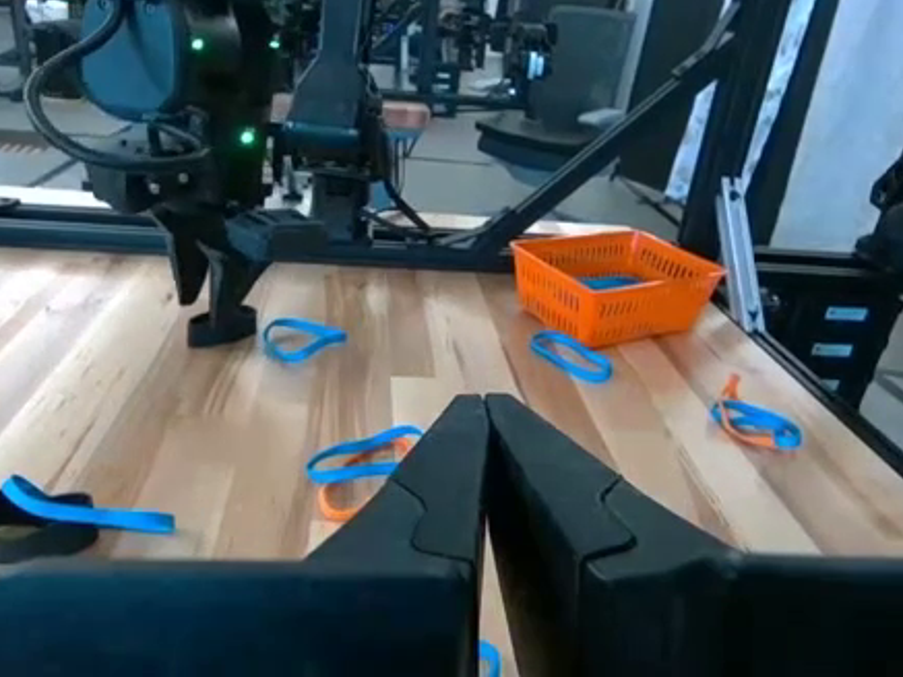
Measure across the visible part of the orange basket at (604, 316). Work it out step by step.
Real size ≈ 16.5 cm
Opposite edges: (519, 296), (719, 280)
Size in pixels = √((719 - 519)² + (296 - 280)²) = 201 px
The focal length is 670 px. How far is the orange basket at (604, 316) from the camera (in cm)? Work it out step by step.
Depth = focal length · real size / size in pixels = 670 · 16.5 / 201 = 55.0 cm
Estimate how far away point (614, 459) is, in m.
0.40
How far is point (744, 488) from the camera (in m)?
0.39
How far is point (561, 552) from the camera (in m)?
0.07
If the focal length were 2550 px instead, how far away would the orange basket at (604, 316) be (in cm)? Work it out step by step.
Depth = focal length · real size / size in pixels = 2550 · 16.5 / 201 = 209.3 cm
